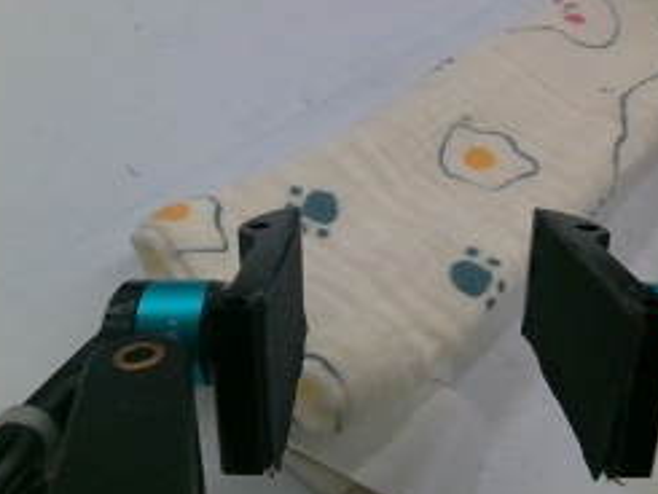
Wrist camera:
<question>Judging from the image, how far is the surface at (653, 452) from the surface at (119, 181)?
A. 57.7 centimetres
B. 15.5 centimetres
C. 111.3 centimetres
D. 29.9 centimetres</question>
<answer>B. 15.5 centimetres</answer>
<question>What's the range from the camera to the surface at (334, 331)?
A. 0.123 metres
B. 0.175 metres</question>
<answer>A. 0.123 metres</answer>
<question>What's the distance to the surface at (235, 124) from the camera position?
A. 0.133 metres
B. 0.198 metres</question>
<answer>B. 0.198 metres</answer>
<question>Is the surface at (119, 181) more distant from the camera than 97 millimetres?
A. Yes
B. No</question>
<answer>A. Yes</answer>
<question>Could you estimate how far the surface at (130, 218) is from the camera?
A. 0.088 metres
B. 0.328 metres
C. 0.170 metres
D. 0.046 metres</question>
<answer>C. 0.170 metres</answer>
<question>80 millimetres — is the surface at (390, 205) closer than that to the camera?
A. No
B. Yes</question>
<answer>A. No</answer>
